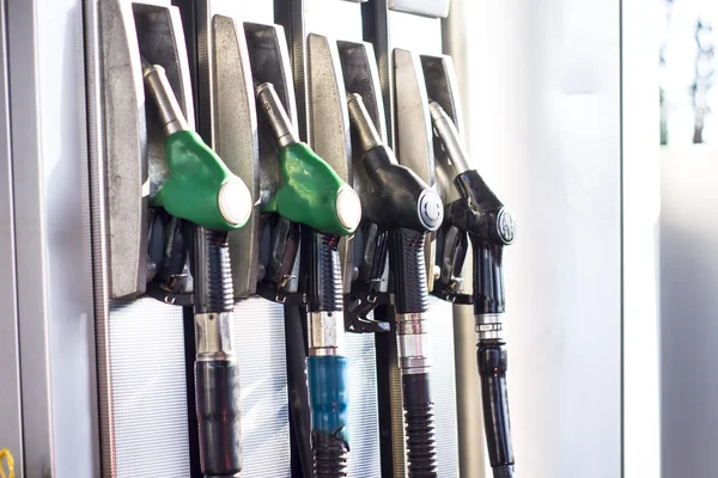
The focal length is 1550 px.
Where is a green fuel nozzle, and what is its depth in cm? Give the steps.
Position in the image: (194, 167)
Edge pixels: (143, 59), (225, 230)
Size in pixels = sqrt((225 - 143)^2 + (230 - 59)^2) = 190 px
True size ≈ 20.3 cm
Depth = focal length * true size / size in pixels = 1550 * 20.3 / 190 = 165.6 cm
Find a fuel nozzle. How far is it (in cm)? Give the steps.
Position in the image: (487, 285)
Edge pixels: (433, 102), (509, 475)
Size in pixels = sqrt((509 - 433)^2 + (475 - 102)^2) = 381 px
True size ≈ 48.0 cm
Depth = focal length * true size / size in pixels = 1550 * 48.0 / 381 = 195.3 cm
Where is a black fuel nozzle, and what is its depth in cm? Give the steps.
Position in the image: (393, 182)
Edge pixels: (348, 97), (421, 231)
Size in pixels = sqrt((421 - 348)^2 + (231 - 97)^2) = 153 px
True size ≈ 18.3 cm
Depth = focal length * true size / size in pixels = 1550 * 18.3 / 153 = 185.4 cm
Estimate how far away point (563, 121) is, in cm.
220.2
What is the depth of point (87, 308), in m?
1.708
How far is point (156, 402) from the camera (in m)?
1.744
